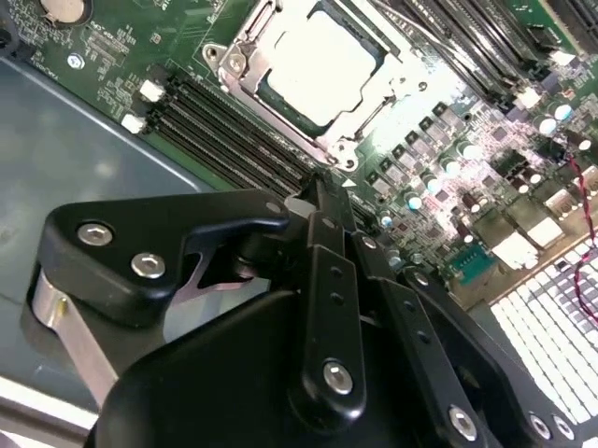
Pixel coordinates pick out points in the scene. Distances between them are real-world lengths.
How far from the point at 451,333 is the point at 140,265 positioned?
83 mm

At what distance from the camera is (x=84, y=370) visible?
7.2 cm

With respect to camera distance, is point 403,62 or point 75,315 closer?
point 75,315

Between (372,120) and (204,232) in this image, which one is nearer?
(204,232)

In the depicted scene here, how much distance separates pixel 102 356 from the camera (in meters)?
0.066

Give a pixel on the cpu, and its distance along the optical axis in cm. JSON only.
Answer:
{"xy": [322, 68], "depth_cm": 18.3}

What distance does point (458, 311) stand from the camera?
0.366 ft

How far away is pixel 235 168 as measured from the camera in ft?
0.712

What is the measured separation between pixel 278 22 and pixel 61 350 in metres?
0.160

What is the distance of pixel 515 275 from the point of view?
22.1 centimetres

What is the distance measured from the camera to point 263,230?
11.0 cm

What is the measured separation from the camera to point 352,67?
0.183 meters

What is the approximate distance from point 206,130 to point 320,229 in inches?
4.73

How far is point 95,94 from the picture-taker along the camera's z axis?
19.7cm

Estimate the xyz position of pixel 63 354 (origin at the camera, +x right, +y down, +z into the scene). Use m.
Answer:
(-0.052, 0.029, 0.081)

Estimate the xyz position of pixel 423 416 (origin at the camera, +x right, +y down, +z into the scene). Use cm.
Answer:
(2.3, 3.6, 6.7)

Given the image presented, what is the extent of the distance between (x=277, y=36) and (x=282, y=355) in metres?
0.155

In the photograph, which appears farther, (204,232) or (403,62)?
(403,62)
